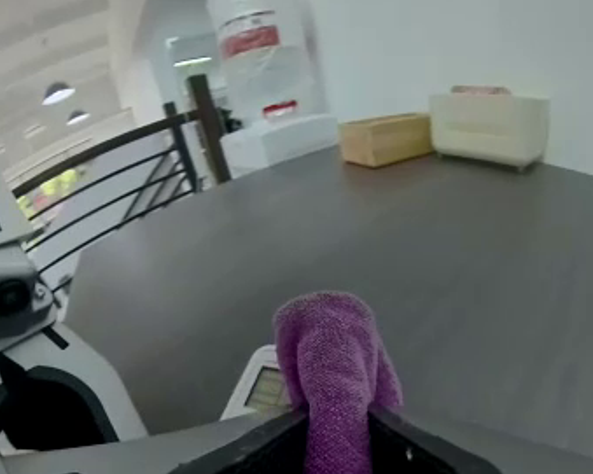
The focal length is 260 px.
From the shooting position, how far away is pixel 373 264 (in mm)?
231

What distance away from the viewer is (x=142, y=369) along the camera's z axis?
180 mm

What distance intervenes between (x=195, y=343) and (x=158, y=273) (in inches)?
6.26

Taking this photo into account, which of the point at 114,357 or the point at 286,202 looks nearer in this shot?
the point at 114,357

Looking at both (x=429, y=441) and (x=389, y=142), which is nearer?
(x=429, y=441)

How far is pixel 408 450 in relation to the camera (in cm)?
6.0

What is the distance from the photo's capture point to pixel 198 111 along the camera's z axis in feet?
6.522

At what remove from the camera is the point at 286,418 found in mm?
83

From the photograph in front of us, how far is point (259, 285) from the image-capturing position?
242 millimetres

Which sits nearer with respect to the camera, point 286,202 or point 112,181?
point 286,202

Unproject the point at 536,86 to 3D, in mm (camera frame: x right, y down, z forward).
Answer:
(449, -319, 364)

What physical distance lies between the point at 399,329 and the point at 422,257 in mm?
90

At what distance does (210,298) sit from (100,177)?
312.8cm

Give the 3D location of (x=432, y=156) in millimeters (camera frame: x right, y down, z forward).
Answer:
(290, -183, 523)

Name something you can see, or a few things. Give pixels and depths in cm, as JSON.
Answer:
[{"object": "purple cloth", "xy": [333, 355], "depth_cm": 9.8}]

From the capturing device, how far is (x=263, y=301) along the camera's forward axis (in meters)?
0.220

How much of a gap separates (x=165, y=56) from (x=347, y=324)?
5.119 meters

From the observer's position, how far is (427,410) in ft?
0.350
